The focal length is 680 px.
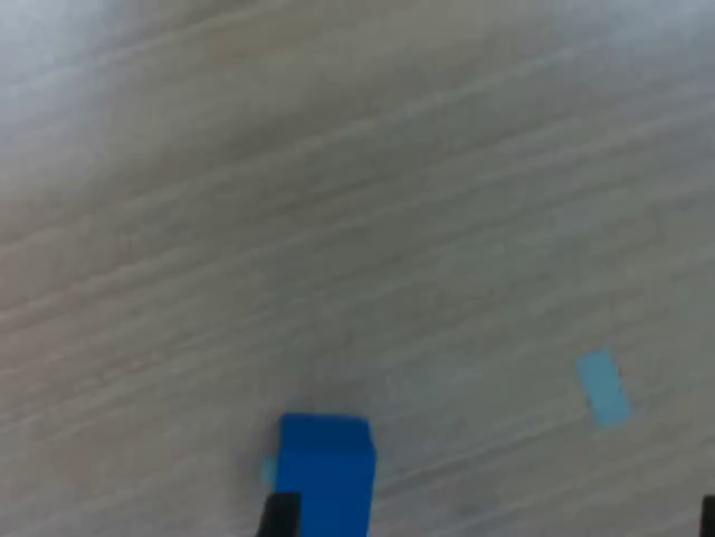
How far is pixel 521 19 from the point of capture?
0.608ft

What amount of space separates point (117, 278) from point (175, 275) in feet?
0.05

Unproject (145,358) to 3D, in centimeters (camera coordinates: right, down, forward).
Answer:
(-5.9, 2.5, 19.3)

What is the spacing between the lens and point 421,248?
19.3 centimetres

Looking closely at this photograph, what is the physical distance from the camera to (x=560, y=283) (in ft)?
0.65

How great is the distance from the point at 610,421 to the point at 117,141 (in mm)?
162

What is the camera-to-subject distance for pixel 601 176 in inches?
7.62

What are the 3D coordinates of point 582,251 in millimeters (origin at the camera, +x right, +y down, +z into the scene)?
(65, -6, 197)

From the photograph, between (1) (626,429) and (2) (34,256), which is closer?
(2) (34,256)

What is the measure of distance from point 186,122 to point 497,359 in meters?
0.11

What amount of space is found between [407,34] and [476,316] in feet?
0.26

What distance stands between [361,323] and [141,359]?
0.06 meters

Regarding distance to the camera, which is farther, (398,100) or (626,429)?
(626,429)

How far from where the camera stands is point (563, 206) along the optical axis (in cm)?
19.4

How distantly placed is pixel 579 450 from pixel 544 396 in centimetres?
2.0

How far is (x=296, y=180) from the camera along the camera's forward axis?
188 millimetres

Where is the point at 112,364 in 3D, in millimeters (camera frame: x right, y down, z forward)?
(-68, 26, 193)

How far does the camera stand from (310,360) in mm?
196

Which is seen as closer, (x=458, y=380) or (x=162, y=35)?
(x=162, y=35)

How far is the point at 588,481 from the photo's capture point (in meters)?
0.21

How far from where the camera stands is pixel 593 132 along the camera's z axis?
0.19 meters
